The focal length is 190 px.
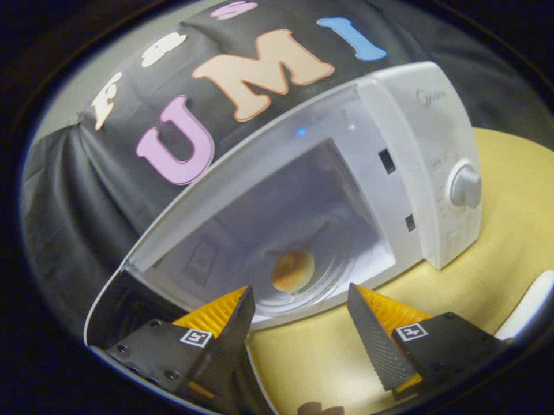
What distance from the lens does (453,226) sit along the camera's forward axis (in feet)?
0.385

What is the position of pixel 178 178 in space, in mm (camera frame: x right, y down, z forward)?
(-310, -102, 516)

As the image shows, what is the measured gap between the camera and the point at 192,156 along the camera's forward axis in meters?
0.506

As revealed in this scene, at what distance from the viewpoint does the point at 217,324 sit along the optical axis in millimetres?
83

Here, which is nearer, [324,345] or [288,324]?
[324,345]

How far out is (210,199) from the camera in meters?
0.136

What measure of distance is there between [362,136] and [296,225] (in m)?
0.253

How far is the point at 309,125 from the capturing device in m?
0.115

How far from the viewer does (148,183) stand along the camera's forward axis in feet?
1.623

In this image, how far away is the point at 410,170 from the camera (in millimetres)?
111

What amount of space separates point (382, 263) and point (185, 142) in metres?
0.588

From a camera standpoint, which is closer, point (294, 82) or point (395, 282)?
point (395, 282)

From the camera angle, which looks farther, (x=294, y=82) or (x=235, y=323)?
(x=294, y=82)

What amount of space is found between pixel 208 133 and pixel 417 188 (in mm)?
549

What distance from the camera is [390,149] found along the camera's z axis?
0.387 ft

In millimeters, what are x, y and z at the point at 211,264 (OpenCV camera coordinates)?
(-124, 119, 316)

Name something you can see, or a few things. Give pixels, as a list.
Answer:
- wooden table [521, 213]

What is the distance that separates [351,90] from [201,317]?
197 millimetres
